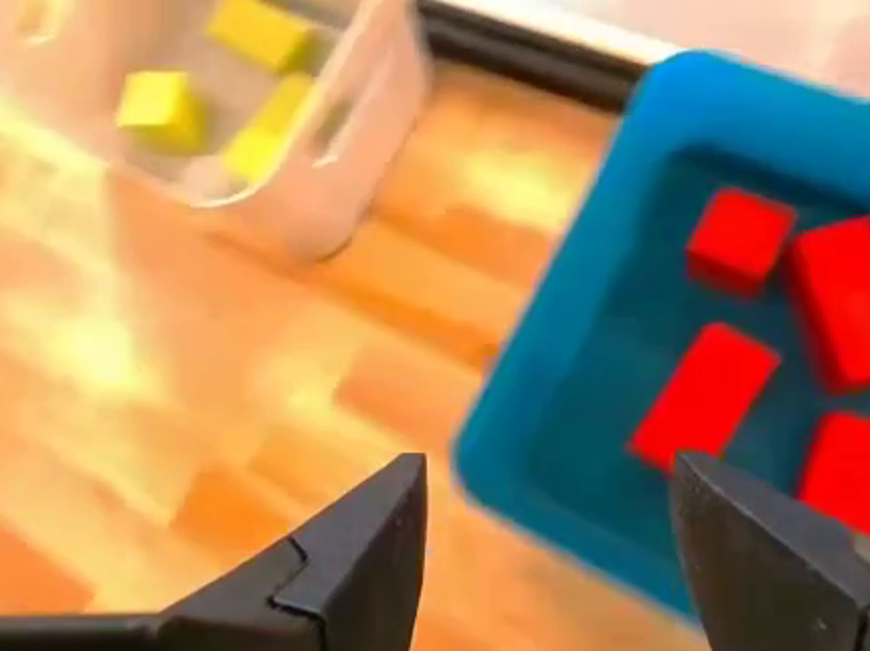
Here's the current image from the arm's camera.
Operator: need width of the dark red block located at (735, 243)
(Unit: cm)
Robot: 3.3
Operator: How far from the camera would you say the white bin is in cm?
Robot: 33.9
